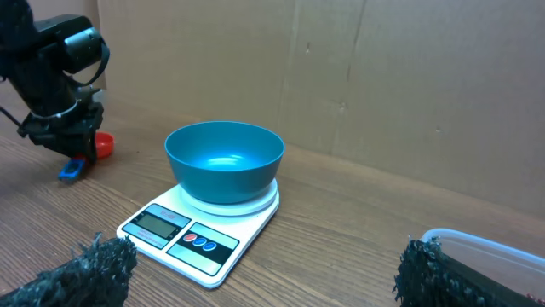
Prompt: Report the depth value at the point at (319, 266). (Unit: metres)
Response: 0.338 m

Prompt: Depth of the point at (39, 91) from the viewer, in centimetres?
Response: 36.3 cm

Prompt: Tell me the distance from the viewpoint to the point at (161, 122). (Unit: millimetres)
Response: 731 mm

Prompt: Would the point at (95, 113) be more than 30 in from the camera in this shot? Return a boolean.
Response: False

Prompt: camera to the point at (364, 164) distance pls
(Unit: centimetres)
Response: 61.8 cm

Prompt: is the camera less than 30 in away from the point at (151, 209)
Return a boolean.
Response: True

